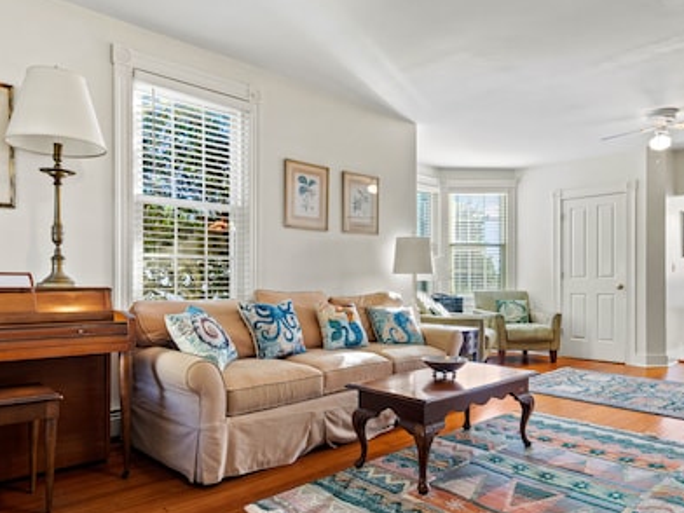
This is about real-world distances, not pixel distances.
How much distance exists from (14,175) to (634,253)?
20.1 ft

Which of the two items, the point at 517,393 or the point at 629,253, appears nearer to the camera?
the point at 517,393

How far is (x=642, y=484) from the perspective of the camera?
2.44 meters

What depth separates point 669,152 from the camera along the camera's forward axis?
6141mm

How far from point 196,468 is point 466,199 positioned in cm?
570

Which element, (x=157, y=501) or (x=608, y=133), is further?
(x=608, y=133)

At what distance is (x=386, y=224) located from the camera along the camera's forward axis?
5016mm

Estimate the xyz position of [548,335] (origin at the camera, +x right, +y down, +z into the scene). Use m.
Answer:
(2.50, 0.96, 6.09)

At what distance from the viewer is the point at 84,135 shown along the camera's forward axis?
257 centimetres

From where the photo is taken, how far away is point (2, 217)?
2.84 meters

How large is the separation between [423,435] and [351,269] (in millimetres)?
2460

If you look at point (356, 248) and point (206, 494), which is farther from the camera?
point (356, 248)

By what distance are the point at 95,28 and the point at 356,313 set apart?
251cm

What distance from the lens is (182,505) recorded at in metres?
2.31

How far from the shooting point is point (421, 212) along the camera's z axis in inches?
278

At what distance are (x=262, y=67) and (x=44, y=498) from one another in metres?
3.09

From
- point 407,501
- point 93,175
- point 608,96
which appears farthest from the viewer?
point 608,96

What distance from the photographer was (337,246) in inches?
180

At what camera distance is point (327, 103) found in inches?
177

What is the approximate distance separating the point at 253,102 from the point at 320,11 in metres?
1.03

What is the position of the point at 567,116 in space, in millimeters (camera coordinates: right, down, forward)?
(2165, -1332, 4923)

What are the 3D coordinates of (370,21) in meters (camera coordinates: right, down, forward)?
(0.18, -1.42, 3.22)

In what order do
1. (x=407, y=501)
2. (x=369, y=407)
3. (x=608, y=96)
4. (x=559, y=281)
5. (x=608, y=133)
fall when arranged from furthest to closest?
1. (x=559, y=281)
2. (x=608, y=133)
3. (x=608, y=96)
4. (x=369, y=407)
5. (x=407, y=501)
